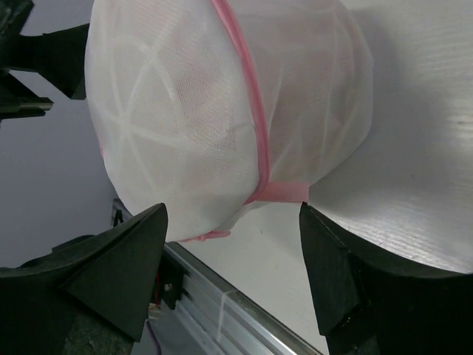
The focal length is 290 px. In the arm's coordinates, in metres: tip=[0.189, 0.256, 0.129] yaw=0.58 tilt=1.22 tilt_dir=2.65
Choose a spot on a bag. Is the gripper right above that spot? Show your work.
Bag: at (207, 104)
Where the gripper would land: (231, 212)
Offset right in the picture: about 0.018 m (as if seen from straight overhead; perspective puts the point's pixel left of the landing spot)
Offset up in the picture: about 0.046 m
Picture right, in the arm's axes = (cos(yaw), sin(yaw)) = (cos(0.58), sin(0.58)) = (0.836, 0.548)
Picture up, in the arm's axes = (-sin(yaw), cos(yaw)) = (-0.548, 0.836)
Move = offset right * picture right + offset up * picture up = 0.018 * (0.836, 0.548) + 0.046 * (-0.548, 0.836) = (-0.010, 0.048) m
New position = tip + move = (0.189, 0.256) + (-0.010, 0.048) = (0.179, 0.304) m
Distance to move = sqrt((-0.010)^2 + 0.048^2) = 0.049 m
Lined up (within 0.02 m)? 0.049 >= 0.02, so no
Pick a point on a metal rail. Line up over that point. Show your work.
Metal rail: at (222, 311)
Where the gripper would land: (231, 212)
Offset right in the picture: about -0.185 m
Offset up in the picture: about -0.126 m
Picture right, in the arm's axes = (cos(yaw), sin(yaw)) = (cos(0.58), sin(0.58)) = (0.836, 0.548)
Picture up, in the arm's axes = (-sin(yaw), cos(yaw)) = (-0.548, 0.836)
Move = offset right * picture right + offset up * picture up = -0.185 * (0.836, 0.548) + (-0.126) * (-0.548, 0.836) = (-0.086, -0.207) m
New position = tip + move = (0.189, 0.256) + (-0.086, -0.207) = (0.103, 0.049) m
Distance to move = sqrt((-0.086)^2 + (-0.207)^2) = 0.224 m
Lined up before the move (within 0.02 m)? 0.224 >= 0.02, so no
